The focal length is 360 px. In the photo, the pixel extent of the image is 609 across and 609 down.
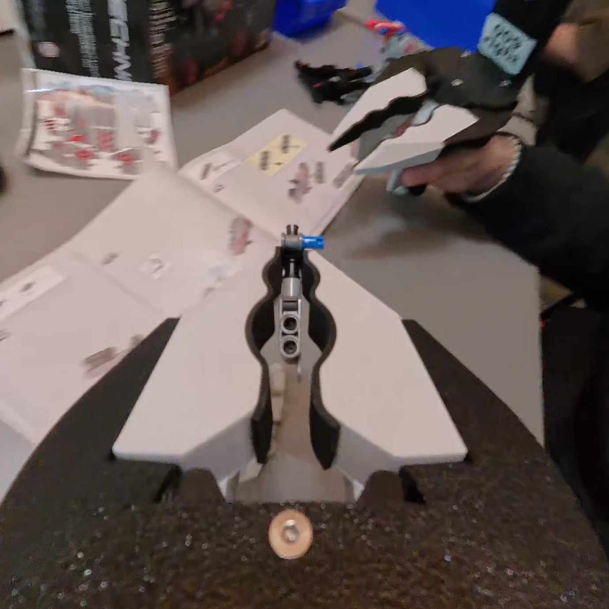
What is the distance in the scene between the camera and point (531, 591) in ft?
0.156

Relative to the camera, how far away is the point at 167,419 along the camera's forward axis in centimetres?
7.0

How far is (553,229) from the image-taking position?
1.182 ft

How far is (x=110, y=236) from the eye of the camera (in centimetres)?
23.1

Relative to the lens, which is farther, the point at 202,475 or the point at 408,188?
the point at 408,188

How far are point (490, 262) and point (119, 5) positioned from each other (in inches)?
15.66

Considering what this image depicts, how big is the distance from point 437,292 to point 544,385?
11.9 cm

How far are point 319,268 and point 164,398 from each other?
0.210 ft

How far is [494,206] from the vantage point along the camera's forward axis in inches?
14.52

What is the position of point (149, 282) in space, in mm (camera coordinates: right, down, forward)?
(-100, -15, 225)

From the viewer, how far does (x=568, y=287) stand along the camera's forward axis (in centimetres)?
40.0

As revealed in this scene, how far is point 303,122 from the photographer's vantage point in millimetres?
405

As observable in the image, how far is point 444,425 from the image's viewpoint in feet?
0.234

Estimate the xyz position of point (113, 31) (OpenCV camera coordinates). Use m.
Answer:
(-0.157, -0.225, 0.277)

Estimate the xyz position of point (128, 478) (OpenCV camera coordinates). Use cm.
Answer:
(-3.0, 2.9, 6.1)

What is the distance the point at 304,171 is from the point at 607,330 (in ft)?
1.052

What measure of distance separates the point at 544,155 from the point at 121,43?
0.402 metres

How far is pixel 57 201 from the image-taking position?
0.242 metres

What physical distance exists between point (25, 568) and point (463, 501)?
0.066 metres
